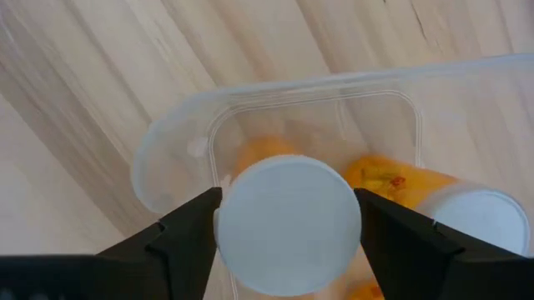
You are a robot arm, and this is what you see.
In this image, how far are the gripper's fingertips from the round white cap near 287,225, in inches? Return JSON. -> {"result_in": 0.9}
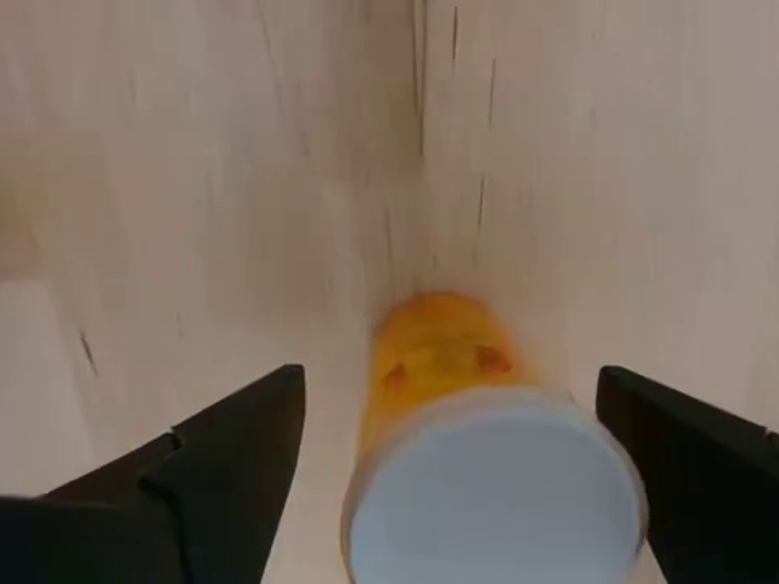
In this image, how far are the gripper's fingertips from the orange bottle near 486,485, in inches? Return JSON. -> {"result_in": 1.2}
